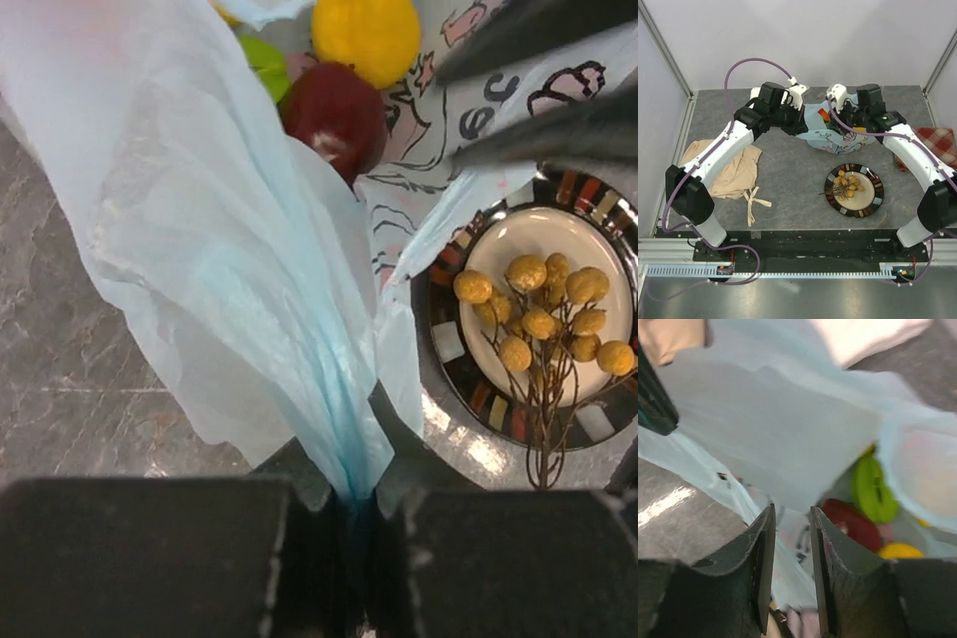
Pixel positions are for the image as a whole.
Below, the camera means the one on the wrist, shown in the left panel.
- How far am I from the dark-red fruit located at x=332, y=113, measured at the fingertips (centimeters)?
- approx. 22.4 cm
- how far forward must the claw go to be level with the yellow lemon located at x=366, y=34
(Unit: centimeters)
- approx. 28.1 cm
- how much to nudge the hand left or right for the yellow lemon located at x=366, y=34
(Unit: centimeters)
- right by 0.4 cm
